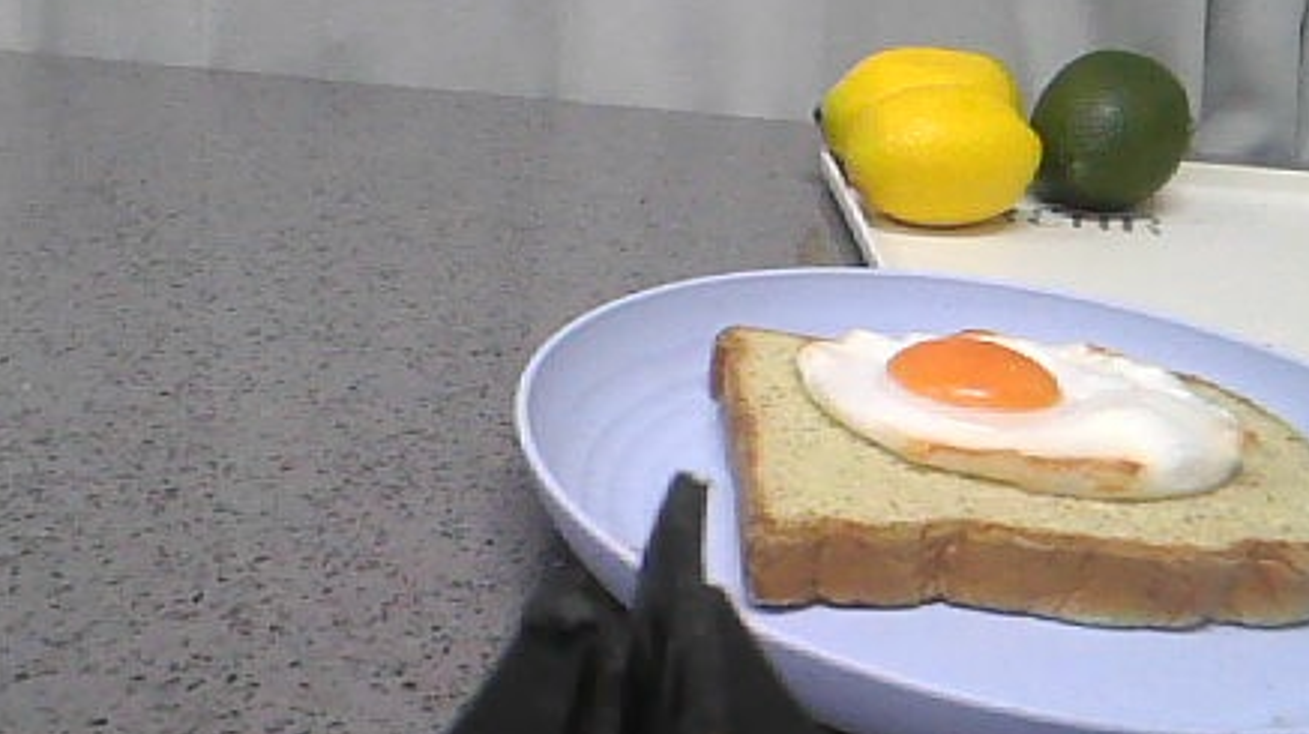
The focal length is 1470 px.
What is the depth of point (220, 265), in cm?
49.1
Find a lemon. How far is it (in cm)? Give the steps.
Location: (933, 151)
Edges: (843, 155), (1037, 155)
Size in the image = 1037 - 843 = 194 px
Actual size ~ 7.7 cm
Depth = focal length * actual size / size in the image = 1470 * 7.7 / 194 = 58.3 cm
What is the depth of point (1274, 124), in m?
0.788
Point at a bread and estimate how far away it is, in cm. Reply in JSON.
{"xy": [846, 522], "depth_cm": 30.1}
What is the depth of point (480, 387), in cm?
41.3
